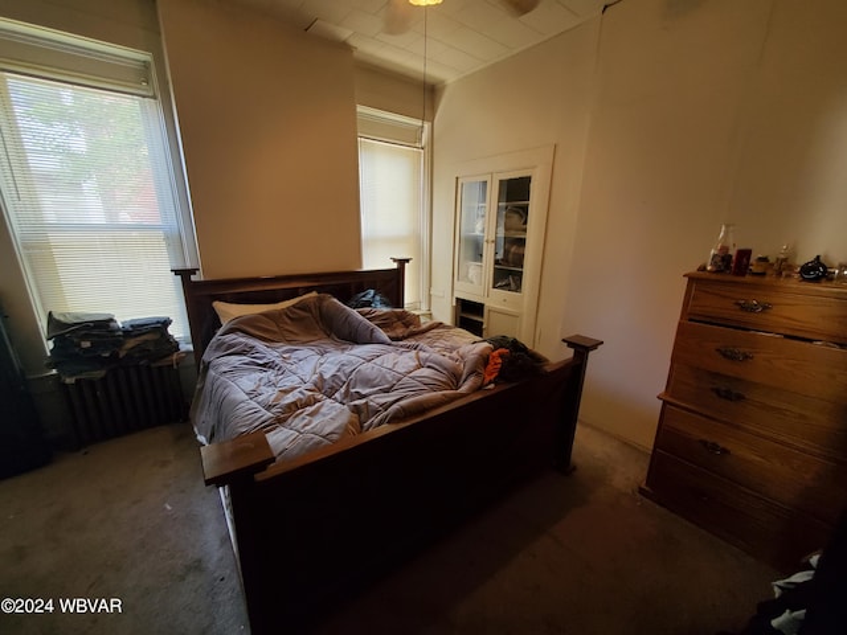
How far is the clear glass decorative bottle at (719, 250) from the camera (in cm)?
156.1
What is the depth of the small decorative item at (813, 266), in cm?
134.3
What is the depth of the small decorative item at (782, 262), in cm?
151.4
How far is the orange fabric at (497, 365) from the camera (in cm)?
157.8
